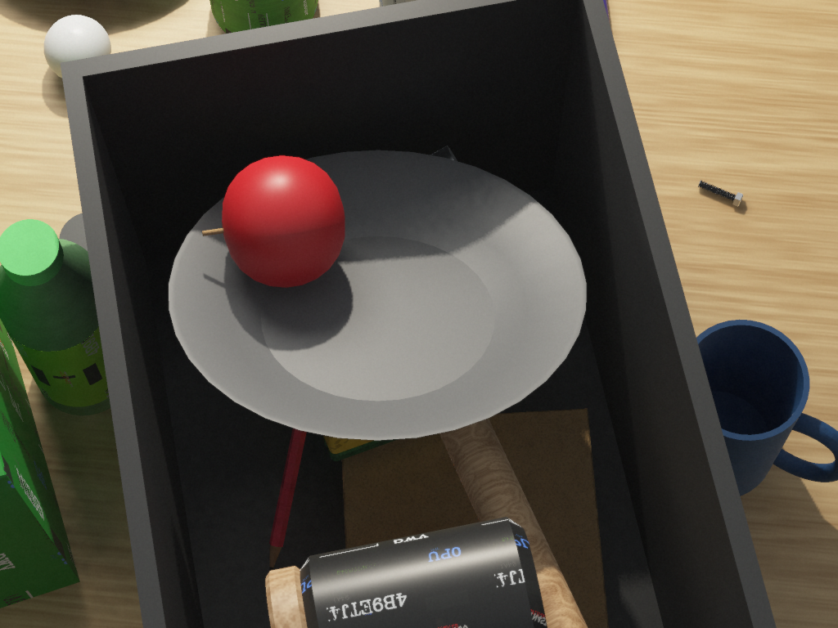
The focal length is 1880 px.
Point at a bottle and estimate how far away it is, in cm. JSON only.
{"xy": [53, 316], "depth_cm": 93.9}
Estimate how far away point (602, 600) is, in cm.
95.2
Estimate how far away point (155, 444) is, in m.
0.916
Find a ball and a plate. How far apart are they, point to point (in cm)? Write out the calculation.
Ball: at (74, 41), depth ~ 110.4 cm
Plate: at (394, 307), depth ~ 91.5 cm
Difference across the image ~ 24.6 cm
Depth difference = 110.4 - 91.5 = 18.9 cm
Straight-line distance = sqrt(difference across the image**2 + depth difference**2) = sqrt(24.6**2 + 18.9**2) = 31.0 cm
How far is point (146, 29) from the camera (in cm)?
115.2
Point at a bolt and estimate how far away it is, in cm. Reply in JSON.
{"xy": [722, 192], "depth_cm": 110.3}
